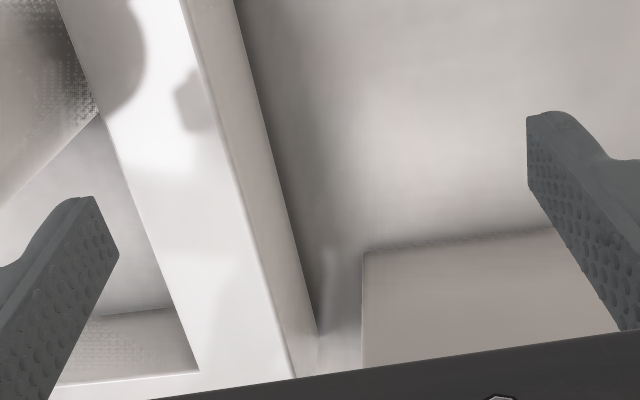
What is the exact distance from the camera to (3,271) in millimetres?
126

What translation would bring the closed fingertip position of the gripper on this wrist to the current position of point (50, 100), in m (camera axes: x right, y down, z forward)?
(-0.081, -0.028, 0.030)

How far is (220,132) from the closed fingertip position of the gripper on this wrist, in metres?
0.055

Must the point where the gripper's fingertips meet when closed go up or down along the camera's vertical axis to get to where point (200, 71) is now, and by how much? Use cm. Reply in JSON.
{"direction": "up", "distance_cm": 3.8}

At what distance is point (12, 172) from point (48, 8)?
0.071 metres

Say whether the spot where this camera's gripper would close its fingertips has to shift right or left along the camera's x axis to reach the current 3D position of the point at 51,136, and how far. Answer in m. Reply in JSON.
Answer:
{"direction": "left", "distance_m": 0.083}

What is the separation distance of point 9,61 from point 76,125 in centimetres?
4.3

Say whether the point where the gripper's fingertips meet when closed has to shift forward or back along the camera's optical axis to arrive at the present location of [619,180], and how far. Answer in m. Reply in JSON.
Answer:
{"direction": "back", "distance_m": 0.044}

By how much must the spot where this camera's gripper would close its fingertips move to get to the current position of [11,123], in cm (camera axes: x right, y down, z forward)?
(-8.2, -1.8, 0.9)

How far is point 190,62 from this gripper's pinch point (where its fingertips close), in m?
0.063

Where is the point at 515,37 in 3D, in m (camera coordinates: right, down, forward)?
(0.077, -0.064, 0.231)

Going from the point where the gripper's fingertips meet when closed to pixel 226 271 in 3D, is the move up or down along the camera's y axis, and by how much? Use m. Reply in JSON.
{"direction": "down", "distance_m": 0.030}

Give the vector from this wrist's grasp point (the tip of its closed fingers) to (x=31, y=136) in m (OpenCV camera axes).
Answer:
(-0.082, -0.016, 0.019)

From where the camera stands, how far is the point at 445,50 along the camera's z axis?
23.5 centimetres

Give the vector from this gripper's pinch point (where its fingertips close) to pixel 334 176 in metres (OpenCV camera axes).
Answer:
(0.009, -0.008, 0.113)

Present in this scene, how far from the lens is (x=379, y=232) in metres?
0.277

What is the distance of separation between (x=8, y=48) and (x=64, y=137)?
0.038 m

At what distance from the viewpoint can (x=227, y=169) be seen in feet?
0.657

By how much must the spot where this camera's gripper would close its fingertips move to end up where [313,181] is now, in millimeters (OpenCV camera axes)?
(0, -6, 115)

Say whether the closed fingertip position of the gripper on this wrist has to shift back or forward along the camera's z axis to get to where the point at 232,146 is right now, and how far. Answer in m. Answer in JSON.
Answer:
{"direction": "forward", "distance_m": 0.049}
